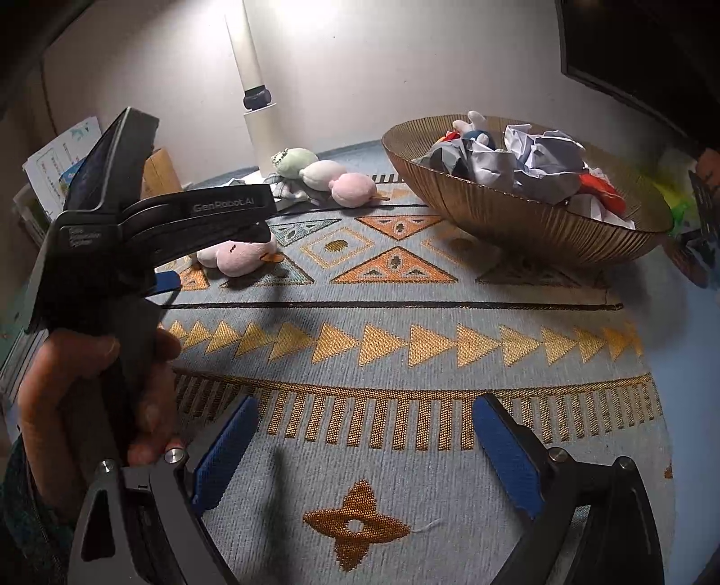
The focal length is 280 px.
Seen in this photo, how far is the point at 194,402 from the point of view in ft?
0.466

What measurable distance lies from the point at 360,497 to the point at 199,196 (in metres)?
0.153

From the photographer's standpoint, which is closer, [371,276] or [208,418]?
[208,418]

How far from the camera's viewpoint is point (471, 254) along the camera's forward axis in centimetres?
19.3

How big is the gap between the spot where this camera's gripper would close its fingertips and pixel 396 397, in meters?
0.016

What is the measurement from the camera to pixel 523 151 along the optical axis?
130 millimetres

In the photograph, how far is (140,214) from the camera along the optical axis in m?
0.078

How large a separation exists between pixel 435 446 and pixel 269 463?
7.9cm

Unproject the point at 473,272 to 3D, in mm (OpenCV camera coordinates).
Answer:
(76, -32, 180)

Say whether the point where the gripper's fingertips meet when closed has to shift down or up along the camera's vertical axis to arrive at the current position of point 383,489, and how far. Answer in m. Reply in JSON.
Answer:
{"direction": "down", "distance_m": 0.037}

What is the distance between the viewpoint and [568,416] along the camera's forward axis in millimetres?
107

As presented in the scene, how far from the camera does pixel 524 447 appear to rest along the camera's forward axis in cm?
7.0

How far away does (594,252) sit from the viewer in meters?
0.111

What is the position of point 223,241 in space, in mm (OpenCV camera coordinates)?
(-78, -43, 136)

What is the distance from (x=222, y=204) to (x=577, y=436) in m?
0.210

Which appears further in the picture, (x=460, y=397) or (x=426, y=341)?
(x=426, y=341)

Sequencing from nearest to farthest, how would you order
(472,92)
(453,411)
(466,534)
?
(466,534) → (453,411) → (472,92)

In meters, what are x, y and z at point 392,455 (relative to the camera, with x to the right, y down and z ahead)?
(0.013, 0.061, 0.114)

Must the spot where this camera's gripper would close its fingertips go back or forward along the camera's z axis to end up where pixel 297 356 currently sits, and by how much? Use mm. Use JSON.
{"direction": "forward", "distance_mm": 26}

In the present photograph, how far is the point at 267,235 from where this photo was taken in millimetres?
187

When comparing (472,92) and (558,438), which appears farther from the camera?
(472,92)

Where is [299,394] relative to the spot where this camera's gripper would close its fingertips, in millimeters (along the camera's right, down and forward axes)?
(-35, 3, 10)

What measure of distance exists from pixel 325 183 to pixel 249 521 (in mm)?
267

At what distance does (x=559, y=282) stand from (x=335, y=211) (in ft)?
0.692

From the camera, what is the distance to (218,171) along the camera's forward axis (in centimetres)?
39.4

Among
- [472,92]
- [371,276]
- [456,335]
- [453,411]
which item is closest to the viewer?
[453,411]

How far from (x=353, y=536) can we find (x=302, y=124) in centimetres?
45.3
